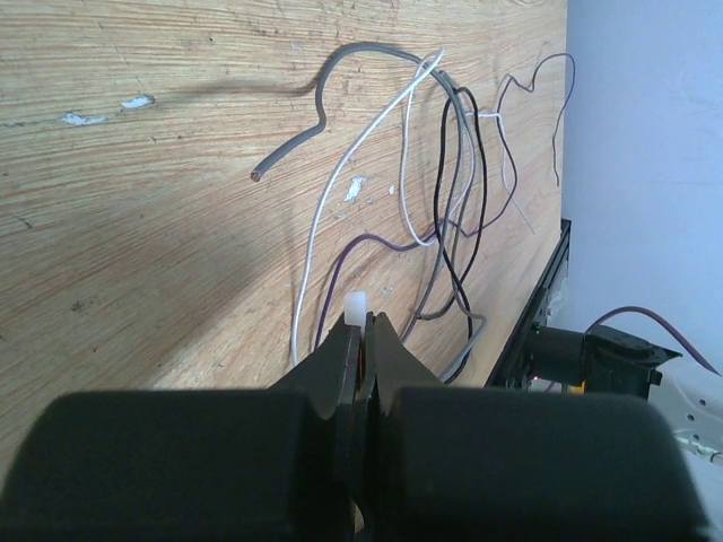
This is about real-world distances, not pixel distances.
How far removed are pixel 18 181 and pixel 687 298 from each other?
0.87 meters

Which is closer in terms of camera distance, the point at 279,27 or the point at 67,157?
the point at 67,157

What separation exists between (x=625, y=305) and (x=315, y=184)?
0.77 m

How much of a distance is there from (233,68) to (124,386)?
0.335 ft

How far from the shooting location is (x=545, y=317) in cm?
58.5

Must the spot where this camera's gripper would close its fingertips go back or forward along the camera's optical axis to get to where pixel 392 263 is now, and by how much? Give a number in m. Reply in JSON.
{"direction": "forward", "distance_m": 0.095}

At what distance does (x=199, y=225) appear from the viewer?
0.14 metres

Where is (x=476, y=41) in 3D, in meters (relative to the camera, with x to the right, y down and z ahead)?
(0.081, -0.164, 0.312)

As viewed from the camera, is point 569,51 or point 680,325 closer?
point 569,51

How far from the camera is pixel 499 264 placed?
42.3cm

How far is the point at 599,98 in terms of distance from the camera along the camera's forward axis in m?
0.64

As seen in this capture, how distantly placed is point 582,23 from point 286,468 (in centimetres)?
74.5

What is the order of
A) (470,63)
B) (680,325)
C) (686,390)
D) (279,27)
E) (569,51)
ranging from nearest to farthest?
(279,27), (470,63), (686,390), (569,51), (680,325)

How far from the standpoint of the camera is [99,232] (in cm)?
11.2

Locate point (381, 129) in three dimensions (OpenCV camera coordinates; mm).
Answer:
(9, -71, 219)

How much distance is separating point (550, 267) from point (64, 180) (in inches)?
25.54

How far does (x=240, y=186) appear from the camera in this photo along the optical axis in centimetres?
14.9

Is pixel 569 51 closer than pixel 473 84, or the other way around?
pixel 473 84

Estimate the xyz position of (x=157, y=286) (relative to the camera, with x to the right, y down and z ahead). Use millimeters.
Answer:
(-59, 4, 127)

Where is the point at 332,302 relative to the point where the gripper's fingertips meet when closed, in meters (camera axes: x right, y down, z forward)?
(-0.007, -0.004, 0.051)

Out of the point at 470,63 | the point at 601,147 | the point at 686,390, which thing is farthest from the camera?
the point at 601,147

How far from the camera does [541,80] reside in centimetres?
48.0

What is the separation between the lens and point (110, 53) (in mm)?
109

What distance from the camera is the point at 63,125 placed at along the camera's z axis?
10.2 centimetres

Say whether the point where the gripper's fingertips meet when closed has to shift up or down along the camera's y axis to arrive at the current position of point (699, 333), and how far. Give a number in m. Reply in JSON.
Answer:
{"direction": "down", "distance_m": 0.085}

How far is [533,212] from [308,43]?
16.21 inches

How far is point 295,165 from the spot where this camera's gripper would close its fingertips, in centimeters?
6.5
